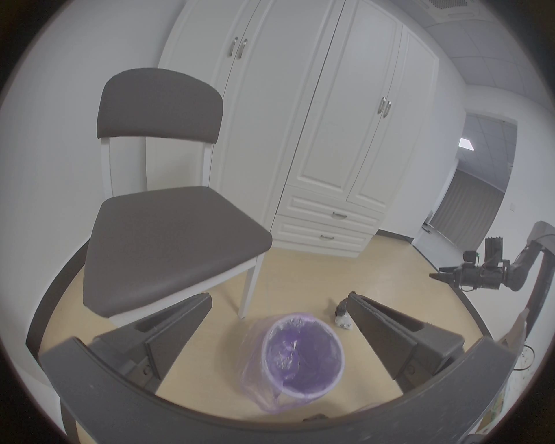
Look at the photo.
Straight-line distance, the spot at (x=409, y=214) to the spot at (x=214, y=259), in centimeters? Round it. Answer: Around 239 cm.
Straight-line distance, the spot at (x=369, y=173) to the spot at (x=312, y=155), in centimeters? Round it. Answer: Around 38 cm.
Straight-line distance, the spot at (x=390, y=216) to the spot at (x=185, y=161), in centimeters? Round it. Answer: Around 217 cm.
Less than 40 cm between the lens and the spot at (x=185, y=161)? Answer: No.
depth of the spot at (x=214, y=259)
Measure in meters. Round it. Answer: Around 0.25 m.
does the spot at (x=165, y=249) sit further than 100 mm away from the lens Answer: Yes.
